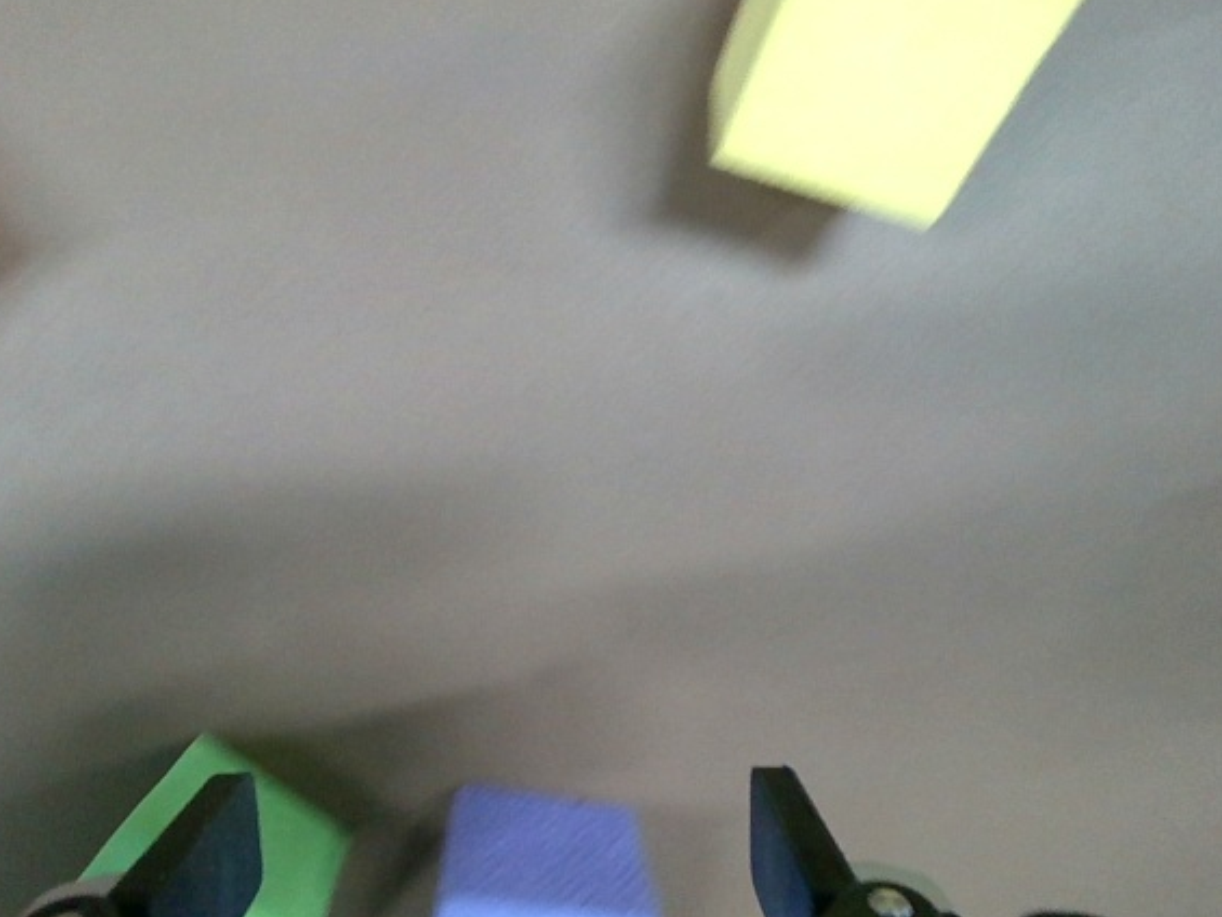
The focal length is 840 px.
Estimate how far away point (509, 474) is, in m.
0.265
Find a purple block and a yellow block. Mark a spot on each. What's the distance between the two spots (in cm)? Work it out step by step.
Purple block: pixel (546, 889), depth ~ 22.8 cm
Yellow block: pixel (872, 72), depth ~ 19.2 cm
Offset across the image ~ 22.1 cm
Depth offset = 22.8 - 19.2 = 3.6 cm
Distance = sqrt(offset across the image**2 + depth offset**2) = sqrt(22.1**2 + 3.6**2) = 22.4 cm
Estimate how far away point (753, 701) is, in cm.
27.9
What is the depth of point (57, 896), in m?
0.107
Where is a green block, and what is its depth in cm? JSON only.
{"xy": [306, 846], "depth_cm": 25.6}
